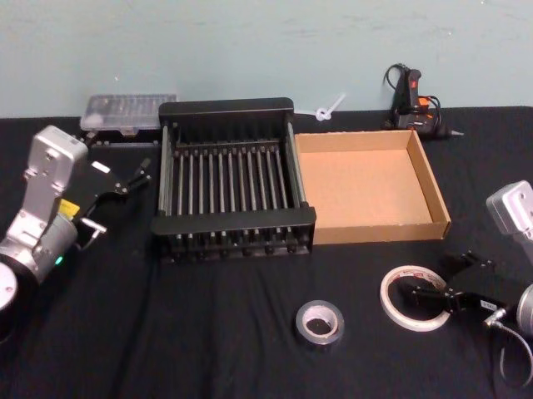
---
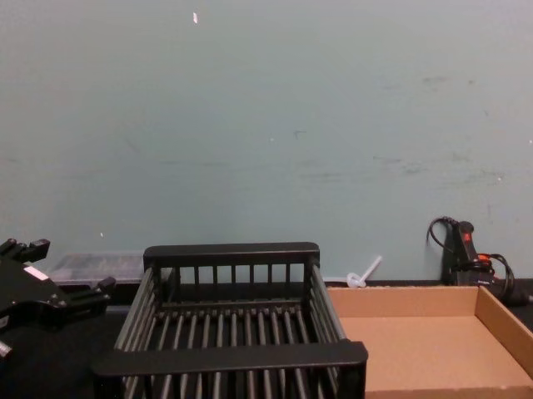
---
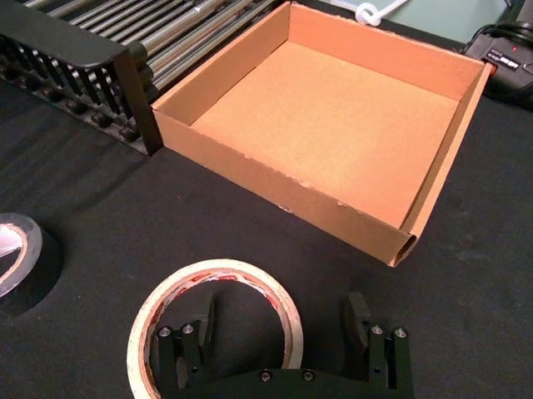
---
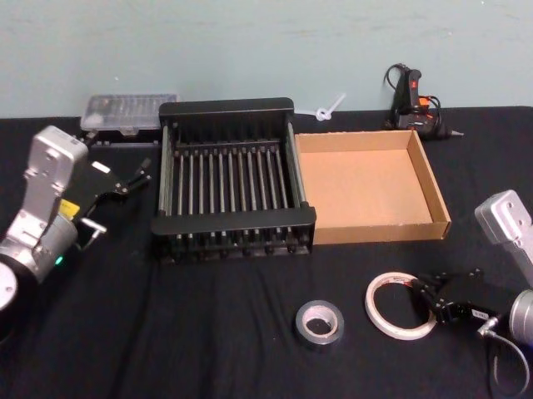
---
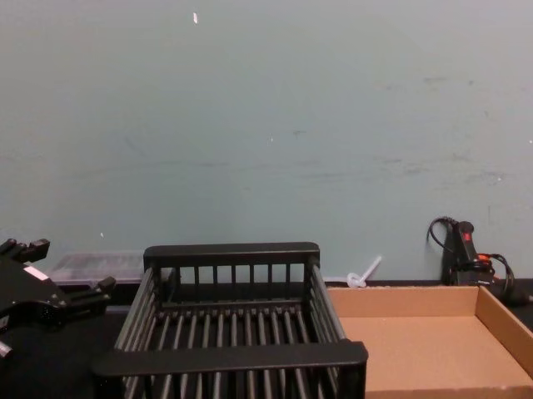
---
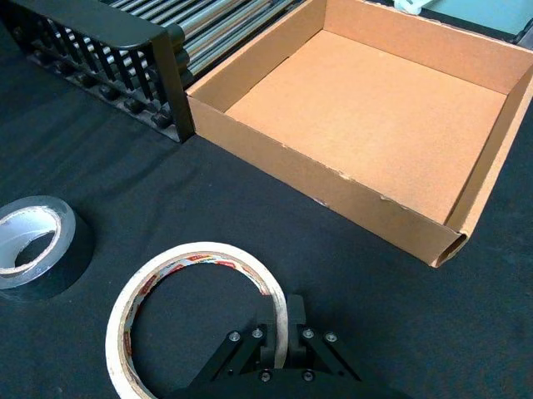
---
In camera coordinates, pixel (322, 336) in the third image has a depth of 183 millimeters.
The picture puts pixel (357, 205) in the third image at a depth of 233 millimeters.
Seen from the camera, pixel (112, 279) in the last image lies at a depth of 194 millimeters.
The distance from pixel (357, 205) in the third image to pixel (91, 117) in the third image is 230 millimeters.
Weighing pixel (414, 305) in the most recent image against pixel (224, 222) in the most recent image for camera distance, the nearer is pixel (414, 305) in the most recent image.
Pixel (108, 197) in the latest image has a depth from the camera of 229 millimeters.
